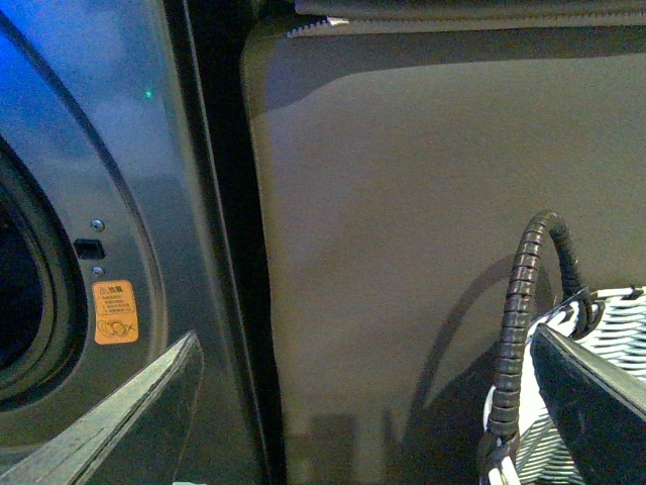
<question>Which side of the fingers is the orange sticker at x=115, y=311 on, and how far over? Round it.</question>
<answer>I'd say 7 inches to the left.</answer>
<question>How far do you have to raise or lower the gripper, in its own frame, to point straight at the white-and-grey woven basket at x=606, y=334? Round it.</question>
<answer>The up/down offset of the white-and-grey woven basket at x=606, y=334 from the tool axis, in the gripper's frame, is 5 inches down.</answer>
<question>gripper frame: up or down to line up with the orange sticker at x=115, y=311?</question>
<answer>In the gripper frame, pointing straight at the orange sticker at x=115, y=311 requires the gripper to move down.</answer>
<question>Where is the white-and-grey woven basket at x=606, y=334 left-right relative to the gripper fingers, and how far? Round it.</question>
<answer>8 inches to the right to line up with the white-and-grey woven basket at x=606, y=334.</answer>
